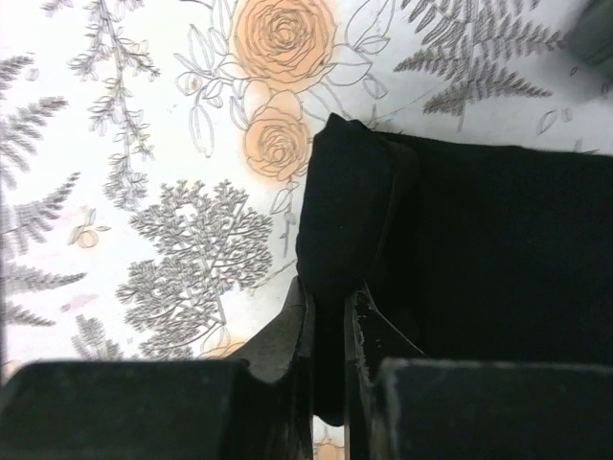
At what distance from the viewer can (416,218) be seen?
0.17m

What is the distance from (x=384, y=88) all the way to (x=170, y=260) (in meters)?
0.11

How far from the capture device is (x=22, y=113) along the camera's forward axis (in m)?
0.17

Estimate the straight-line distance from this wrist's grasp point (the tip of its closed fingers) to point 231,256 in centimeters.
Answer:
5.0

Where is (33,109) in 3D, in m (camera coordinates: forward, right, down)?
(0.173, -0.110, -0.048)

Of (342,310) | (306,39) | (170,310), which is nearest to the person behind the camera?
(342,310)

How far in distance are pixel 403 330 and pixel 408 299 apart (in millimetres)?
14

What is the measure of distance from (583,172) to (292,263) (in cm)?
12.3

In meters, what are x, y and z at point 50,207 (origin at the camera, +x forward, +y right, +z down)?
(0.180, -0.107, -0.009)

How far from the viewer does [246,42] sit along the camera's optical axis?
16.2 centimetres

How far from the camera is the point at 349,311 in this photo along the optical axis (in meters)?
0.11

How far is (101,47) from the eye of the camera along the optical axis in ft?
0.55

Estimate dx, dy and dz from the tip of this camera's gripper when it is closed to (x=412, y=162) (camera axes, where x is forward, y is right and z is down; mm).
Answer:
(7, 31, -46)

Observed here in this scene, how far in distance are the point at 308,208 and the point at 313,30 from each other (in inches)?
3.01

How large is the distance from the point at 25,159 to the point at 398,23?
0.526 feet

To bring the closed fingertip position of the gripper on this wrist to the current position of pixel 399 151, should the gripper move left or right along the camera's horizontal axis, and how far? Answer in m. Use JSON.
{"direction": "right", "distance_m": 0.025}

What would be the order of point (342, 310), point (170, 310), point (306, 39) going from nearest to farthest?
point (342, 310) → point (306, 39) → point (170, 310)

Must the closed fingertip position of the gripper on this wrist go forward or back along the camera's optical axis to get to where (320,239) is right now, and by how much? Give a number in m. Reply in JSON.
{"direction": "back", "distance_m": 0.023}

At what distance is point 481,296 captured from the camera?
0.552ft

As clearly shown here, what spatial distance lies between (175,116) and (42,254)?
0.08 metres

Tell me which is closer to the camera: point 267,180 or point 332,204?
point 332,204

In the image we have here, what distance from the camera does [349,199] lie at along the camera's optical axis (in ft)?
0.41

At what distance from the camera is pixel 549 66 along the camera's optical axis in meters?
0.15

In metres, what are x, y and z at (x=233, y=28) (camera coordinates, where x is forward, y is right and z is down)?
(0.162, -0.028, -0.078)

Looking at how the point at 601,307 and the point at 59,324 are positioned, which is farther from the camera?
the point at 59,324

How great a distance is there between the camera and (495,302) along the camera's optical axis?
0.551 feet
